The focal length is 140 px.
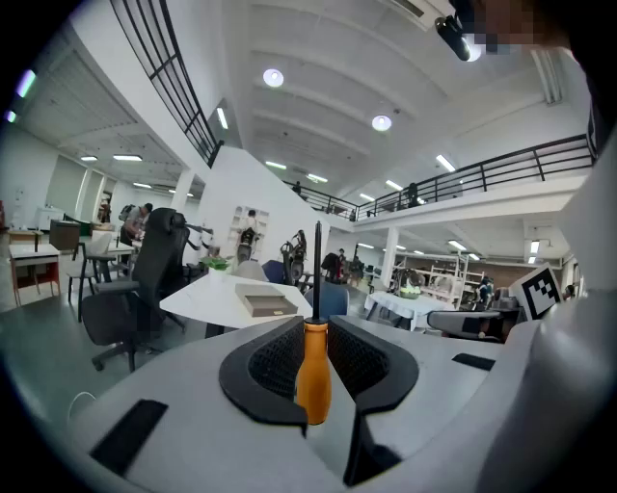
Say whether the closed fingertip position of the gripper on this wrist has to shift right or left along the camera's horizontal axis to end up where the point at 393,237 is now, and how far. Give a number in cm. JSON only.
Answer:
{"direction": "right", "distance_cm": 251.7}

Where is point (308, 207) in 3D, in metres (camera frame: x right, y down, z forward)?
(-0.090, -1.163, 4.324)

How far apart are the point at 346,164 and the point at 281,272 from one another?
253.16 inches

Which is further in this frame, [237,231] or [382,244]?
[382,244]

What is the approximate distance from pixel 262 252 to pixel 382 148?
5.88 m

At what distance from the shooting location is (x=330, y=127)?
4.75 m

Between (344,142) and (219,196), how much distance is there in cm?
515.9

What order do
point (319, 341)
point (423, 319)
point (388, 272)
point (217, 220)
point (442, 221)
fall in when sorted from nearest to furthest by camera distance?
1. point (319, 341)
2. point (423, 319)
3. point (442, 221)
4. point (217, 220)
5. point (388, 272)

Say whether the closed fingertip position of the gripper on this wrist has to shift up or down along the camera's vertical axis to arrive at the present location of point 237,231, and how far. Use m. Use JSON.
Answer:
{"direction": "up", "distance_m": 0.431}

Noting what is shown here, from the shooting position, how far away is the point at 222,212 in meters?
3.53

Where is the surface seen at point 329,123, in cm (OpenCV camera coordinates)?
(65.9, -468.5, 459.3)

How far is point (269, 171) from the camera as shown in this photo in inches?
155.92

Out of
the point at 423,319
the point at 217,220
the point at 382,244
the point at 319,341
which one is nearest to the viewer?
the point at 319,341

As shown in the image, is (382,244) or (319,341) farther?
(382,244)

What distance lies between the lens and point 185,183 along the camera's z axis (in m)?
2.66

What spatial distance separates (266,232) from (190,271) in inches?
99.22

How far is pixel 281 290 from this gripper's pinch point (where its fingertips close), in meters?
1.01

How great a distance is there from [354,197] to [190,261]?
8.26 metres

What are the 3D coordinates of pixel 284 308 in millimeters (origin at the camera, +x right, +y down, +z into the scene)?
(-129, 300, 655)

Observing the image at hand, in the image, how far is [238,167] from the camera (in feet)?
12.15

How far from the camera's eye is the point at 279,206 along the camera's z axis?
4.00 m

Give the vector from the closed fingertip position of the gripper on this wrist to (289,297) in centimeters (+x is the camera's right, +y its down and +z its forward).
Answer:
(-15.7, 29.1, 82.8)

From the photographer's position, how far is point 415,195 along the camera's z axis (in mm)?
3840

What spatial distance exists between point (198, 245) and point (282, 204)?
2416mm

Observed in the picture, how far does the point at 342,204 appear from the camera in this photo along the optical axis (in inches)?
259.08

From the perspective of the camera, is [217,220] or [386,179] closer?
[217,220]

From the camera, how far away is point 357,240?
6.80m
